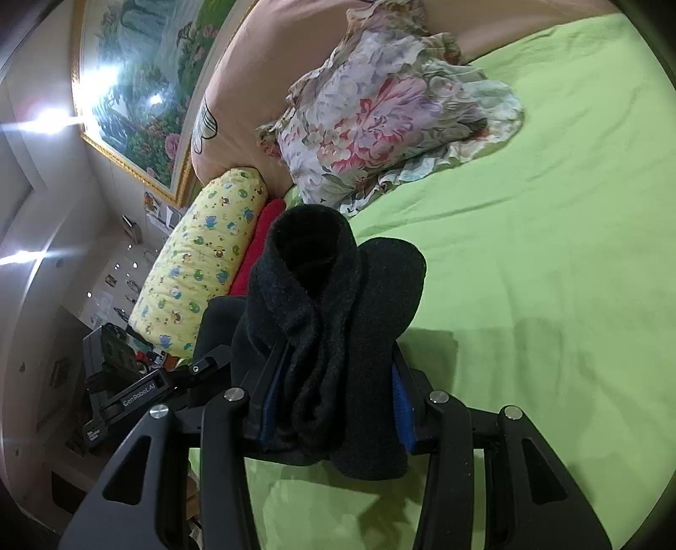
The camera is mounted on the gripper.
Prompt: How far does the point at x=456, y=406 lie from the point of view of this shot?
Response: Close to 6.8 cm.

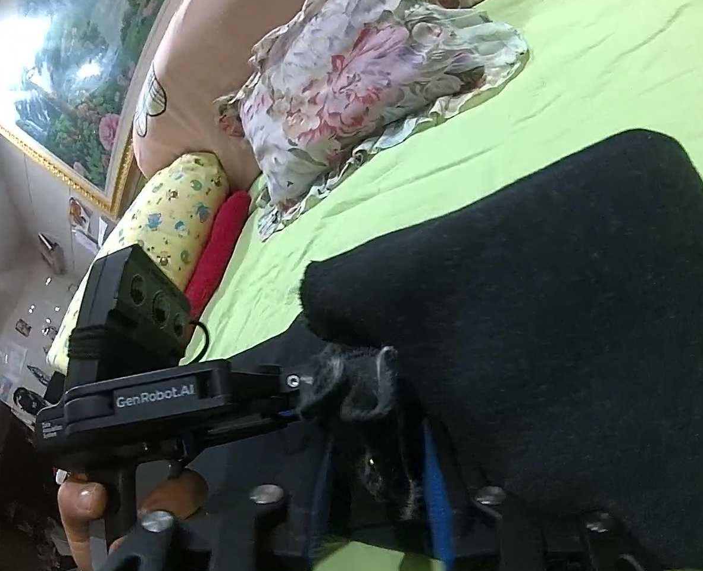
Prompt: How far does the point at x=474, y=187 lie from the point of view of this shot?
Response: Close to 24.6 cm.

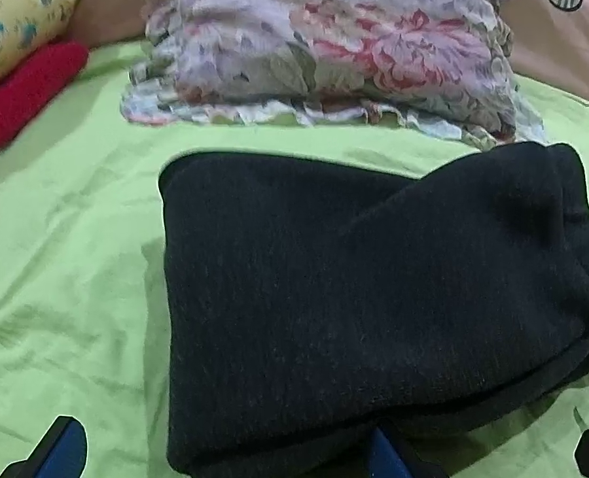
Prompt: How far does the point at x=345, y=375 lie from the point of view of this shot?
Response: Close to 11.4 cm.

